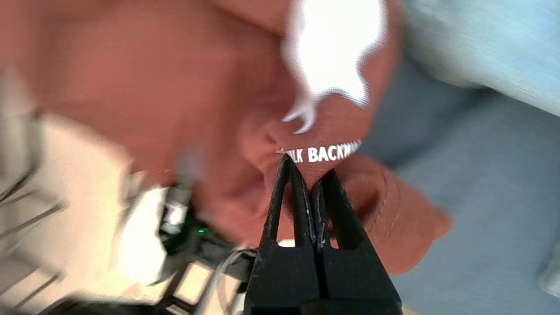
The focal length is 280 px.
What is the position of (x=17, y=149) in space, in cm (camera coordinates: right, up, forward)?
(-112.6, 4.2, 119.3)

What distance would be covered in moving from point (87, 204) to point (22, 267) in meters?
0.563

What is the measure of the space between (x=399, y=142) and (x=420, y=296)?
148 millimetres

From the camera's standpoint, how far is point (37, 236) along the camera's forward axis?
1.399 metres

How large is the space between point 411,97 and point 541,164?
9.2 cm

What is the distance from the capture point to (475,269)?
227 millimetres

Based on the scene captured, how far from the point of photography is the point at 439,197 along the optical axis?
206 mm

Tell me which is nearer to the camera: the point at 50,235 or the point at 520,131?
the point at 520,131

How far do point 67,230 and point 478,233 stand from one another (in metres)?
1.646

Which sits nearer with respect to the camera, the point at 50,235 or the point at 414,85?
the point at 414,85

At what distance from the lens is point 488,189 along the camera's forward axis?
0.196 metres

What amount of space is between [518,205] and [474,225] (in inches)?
1.21

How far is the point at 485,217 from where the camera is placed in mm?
205

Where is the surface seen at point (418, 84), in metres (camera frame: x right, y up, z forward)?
(0.088, 0.048, 0.181)

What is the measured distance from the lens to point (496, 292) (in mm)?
230

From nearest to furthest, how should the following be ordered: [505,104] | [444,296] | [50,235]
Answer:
[505,104]
[444,296]
[50,235]

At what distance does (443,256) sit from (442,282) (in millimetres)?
28

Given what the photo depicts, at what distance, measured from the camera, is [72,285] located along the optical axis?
146.8 cm

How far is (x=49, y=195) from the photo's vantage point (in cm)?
127.0

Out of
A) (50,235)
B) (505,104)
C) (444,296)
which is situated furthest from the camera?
(50,235)

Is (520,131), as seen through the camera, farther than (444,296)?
No

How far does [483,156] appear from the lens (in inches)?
7.37

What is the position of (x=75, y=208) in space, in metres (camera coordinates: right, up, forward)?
(-0.934, -0.222, 1.264)
